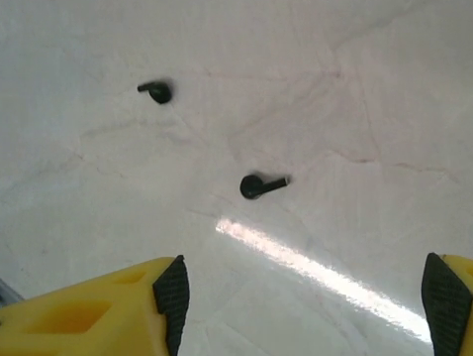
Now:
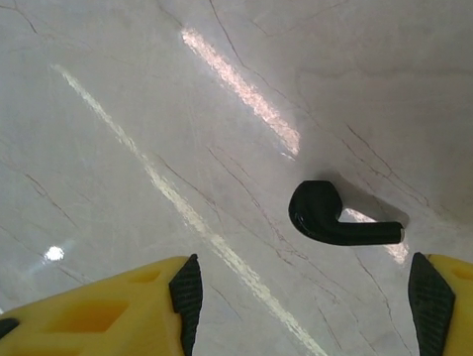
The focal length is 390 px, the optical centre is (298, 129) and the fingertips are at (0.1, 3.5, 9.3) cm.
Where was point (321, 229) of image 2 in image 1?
[256, 189]
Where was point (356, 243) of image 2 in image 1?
[270, 189]
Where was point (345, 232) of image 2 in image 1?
[265, 186]
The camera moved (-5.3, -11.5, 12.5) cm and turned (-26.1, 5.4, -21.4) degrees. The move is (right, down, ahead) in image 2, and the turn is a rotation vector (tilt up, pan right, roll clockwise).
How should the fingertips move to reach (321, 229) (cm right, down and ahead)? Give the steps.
In image 1: (256, 189)
Lens distortion: small
Corrected for the turn = (256, 189) rotated by (26.1, -5.4, 21.4) degrees = (230, -18)
Disparity in y = -18 - 229 = -247 px
Pixels from centre = -18 - 129 = -147 px
Depth = (focal length × move down - pixels from centre × move ahead) / disparity = (390 × (-11.5) - (-147) × 12.5) / (-247) = (-4485 - (-1837.5)) / (-247) = -2647.5 / (-247) = 10.7 cm
Right of the camera = (x - centre x) × depth / focal length = (321 - 298) × 10.7 / 390 = 0.6 cm
Down from the camera = (y - centre y) × depth / focal length = (229 - 129) × 10.7 / 390 = 2.7 cm
From the fingertips = (right, down, depth) - fingertips = (0.6, 2.7, 10.7) - (0.1, 3.5, 9.3) = (0.5, -0.8, 1.4) cm
Between the fingers? no
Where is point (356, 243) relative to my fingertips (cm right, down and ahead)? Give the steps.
In image 1: (270, 189)
Lens distortion: small
Corrected for the turn = (270, 189) rotated by (26.1, -5.4, 21.4) degrees = (244, -12)
Disparity in y = -12 - 243 = -255 px
Pixels from centre = -12 - 129 = -141 px
Depth = (focal length × move down - pixels from centre × move ahead) / disparity = (390 × (-11.5) - (-141) × 12.5) / (-255) = (-4485 - (-1762.5)) / (-255) = -2722.5 / (-255) = 10.7 cm
Right of the camera = (x - centre x) × depth / focal length = (356 - 298) × 10.7 / 390 = 1.6 cm
Down from the camera = (y - centre y) × depth / focal length = (243 - 129) × 10.7 / 390 = 3.1 cm
From the fingertips = (right, down, depth) - fingertips = (1.6, 3.1, 10.7) - (0.1, 3.5, 9.3) = (1.5, -0.4, 1.4) cm
Between the fingers? maybe
